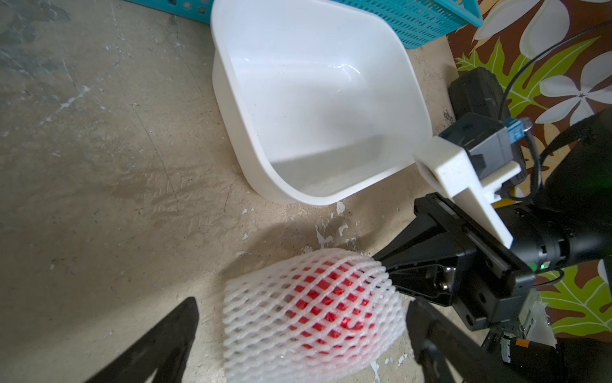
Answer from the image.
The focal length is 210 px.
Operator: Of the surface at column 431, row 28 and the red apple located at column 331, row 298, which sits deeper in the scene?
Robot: The surface at column 431, row 28
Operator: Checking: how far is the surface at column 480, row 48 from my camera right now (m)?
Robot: 0.582 meters
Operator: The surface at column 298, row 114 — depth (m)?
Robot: 0.237 meters
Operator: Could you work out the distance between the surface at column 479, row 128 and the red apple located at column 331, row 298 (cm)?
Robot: 13.8 centimeters
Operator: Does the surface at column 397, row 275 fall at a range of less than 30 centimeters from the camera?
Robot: Yes
